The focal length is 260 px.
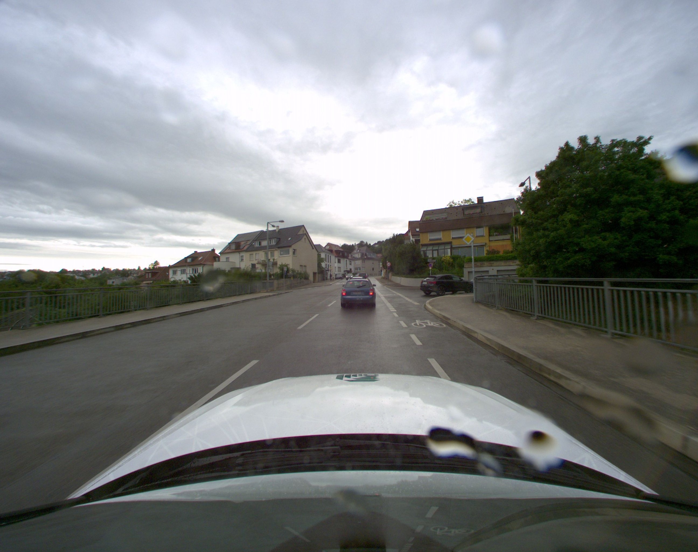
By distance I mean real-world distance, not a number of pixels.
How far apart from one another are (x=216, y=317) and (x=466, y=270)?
2893 centimetres

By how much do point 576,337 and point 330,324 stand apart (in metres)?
6.16

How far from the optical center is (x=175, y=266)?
65279 millimetres

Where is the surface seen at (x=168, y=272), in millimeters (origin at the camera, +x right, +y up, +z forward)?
(-47313, 576, 66505)

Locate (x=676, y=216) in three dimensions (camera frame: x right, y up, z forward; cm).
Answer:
(1348, 241, 1092)

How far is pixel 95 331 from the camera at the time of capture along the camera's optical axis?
8.12m

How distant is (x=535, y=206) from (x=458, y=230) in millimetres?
24601

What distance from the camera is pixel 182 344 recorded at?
6469mm

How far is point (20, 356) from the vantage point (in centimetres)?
601

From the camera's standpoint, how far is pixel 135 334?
26.3 feet

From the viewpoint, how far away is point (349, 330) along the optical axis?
7470 mm

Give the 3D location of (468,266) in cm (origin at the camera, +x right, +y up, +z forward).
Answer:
(1409, 102, 3217)

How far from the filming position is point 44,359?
18.3 ft

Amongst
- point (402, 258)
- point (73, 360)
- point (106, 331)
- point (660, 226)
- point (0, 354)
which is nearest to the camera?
point (73, 360)

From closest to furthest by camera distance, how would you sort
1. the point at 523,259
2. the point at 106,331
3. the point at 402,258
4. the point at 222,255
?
the point at 106,331
the point at 523,259
the point at 402,258
the point at 222,255

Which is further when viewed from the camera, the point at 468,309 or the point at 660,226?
the point at 660,226

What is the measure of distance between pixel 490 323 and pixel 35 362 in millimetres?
10626

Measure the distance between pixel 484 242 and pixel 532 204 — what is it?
925 inches

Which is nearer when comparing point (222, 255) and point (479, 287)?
point (479, 287)

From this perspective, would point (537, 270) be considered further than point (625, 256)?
Yes

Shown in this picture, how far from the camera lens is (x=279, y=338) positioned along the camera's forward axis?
668cm

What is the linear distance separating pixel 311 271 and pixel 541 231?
43580mm

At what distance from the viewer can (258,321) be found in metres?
9.53
